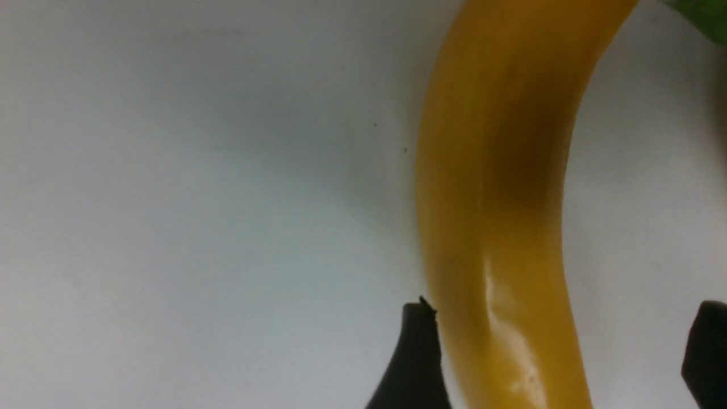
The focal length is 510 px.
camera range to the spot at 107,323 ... 152 millimeters
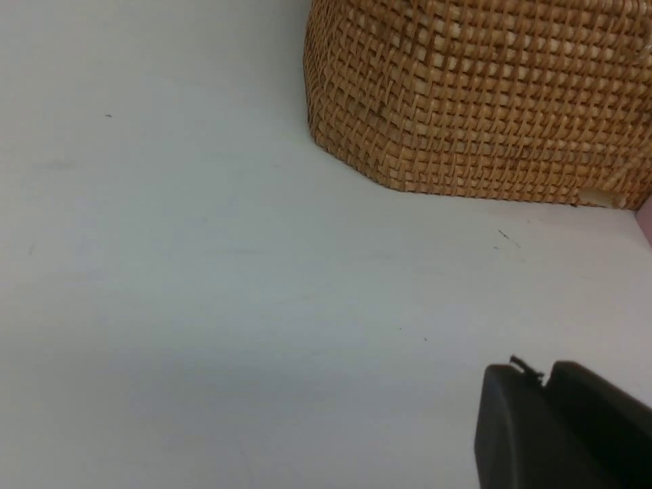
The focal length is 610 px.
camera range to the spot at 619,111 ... 316 millimeters
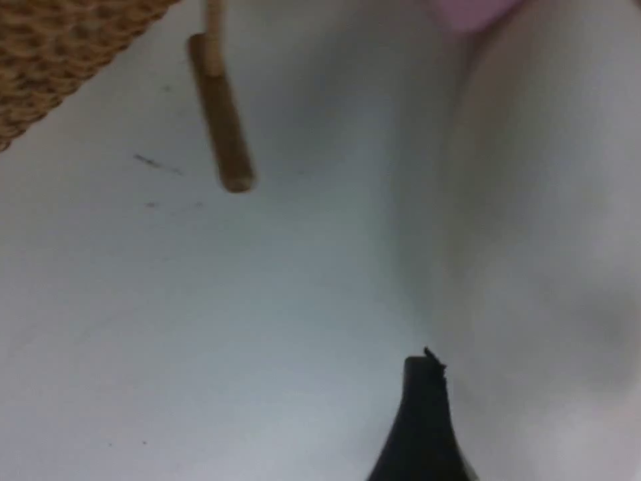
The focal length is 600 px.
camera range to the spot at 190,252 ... 193 millimeters
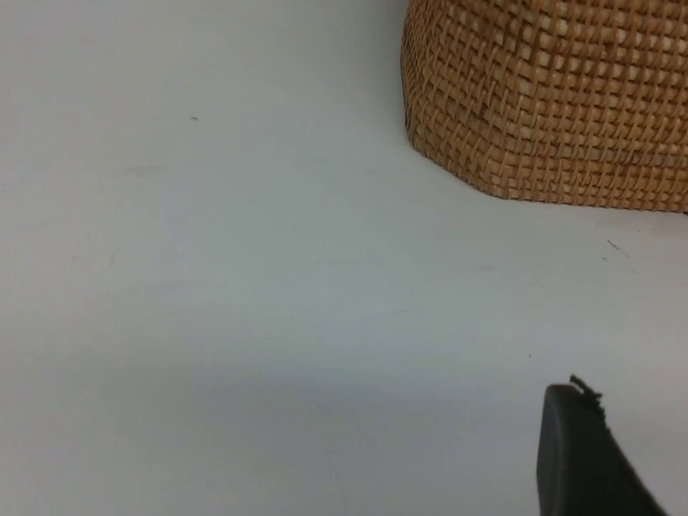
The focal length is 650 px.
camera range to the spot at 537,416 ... 240 millimeters
